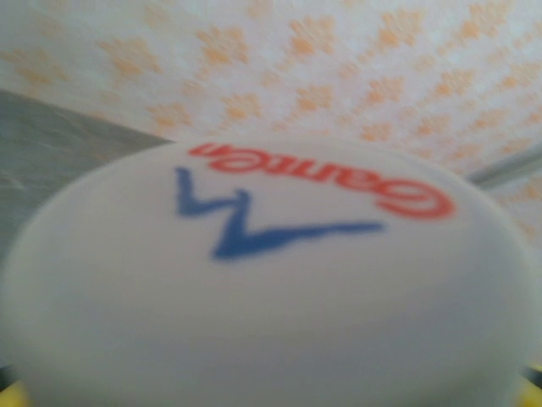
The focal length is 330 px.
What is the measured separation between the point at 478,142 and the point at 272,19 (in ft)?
1.521

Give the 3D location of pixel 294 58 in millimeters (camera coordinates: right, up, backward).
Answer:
(31, 163, -371)

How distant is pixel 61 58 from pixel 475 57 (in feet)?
1.538

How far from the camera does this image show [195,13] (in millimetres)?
307

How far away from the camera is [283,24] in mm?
330

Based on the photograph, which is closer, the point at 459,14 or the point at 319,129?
the point at 459,14

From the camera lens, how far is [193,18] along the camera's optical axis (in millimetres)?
312

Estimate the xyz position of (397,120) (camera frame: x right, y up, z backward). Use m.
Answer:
(0.198, 0.126, -0.503)

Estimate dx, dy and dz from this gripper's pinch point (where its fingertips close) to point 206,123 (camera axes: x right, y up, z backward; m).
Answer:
(-0.083, 0.143, -0.353)

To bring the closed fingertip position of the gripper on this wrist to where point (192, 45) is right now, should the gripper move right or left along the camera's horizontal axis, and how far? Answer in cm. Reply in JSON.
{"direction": "left", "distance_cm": 7.7}

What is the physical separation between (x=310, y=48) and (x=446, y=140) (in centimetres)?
34.4

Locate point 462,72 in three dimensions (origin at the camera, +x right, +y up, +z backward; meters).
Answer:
(0.253, 0.170, -0.426)

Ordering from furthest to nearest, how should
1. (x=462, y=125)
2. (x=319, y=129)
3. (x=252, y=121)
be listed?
1. (x=462, y=125)
2. (x=319, y=129)
3. (x=252, y=121)

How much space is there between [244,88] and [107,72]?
151 millimetres

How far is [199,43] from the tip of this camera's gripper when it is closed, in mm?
322

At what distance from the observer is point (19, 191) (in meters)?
0.313

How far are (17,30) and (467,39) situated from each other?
1.522 ft

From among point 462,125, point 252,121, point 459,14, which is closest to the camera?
point 459,14

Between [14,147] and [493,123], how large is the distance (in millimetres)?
663

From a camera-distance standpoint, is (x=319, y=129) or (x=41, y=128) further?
(x=319, y=129)

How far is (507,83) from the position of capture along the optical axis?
45.8 cm

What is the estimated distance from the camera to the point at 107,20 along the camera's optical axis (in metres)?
0.302

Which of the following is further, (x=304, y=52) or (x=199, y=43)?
(x=304, y=52)

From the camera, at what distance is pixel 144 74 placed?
361 mm

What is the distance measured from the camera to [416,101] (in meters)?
0.467

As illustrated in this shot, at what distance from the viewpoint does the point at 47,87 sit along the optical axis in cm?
35.5
